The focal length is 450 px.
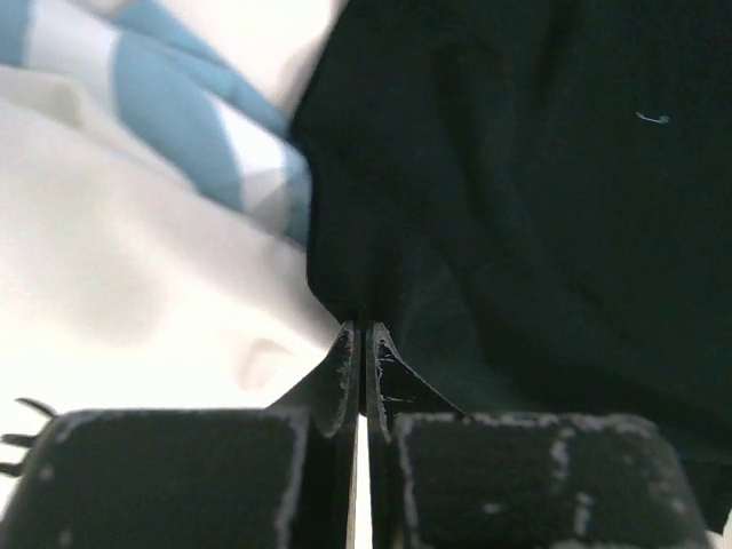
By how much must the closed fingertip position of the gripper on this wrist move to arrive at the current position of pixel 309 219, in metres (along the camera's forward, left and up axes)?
(0.036, 0.023, 0.042)

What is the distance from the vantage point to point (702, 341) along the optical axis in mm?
341

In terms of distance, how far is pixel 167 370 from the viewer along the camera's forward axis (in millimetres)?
155

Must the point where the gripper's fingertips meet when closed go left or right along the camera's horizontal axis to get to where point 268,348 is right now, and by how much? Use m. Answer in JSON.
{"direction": "left", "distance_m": 0.037}

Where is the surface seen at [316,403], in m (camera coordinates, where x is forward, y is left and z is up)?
(0.082, 0.010, -0.023)

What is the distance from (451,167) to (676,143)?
0.17 meters

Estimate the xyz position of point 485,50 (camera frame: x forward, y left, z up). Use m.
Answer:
(0.211, -0.055, 0.108)

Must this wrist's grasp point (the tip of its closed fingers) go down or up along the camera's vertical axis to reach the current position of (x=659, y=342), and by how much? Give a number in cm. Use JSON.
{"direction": "down", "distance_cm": 2.9}

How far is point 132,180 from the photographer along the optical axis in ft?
0.45

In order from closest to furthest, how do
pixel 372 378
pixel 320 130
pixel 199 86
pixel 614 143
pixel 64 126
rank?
pixel 372 378 → pixel 64 126 → pixel 199 86 → pixel 320 130 → pixel 614 143

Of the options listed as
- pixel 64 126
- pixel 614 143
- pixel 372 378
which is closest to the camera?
pixel 372 378

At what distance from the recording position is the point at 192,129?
15.2cm

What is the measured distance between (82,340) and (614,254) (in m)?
0.29

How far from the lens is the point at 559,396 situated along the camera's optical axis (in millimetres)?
294

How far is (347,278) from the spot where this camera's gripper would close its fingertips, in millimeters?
48

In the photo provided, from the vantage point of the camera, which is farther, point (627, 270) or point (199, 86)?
point (627, 270)

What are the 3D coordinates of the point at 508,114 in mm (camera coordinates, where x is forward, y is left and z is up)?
(222, -69, 81)

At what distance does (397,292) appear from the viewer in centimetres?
20.9

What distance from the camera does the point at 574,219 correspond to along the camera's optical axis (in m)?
0.27

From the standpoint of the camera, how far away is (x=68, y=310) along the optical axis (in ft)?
0.45

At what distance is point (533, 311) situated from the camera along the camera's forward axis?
0.26 metres

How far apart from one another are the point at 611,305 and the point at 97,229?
11.53 inches

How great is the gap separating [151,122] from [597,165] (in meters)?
0.24

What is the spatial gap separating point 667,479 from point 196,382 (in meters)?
0.16

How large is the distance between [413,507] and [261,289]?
0.455 ft

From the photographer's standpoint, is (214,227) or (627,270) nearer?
(214,227)
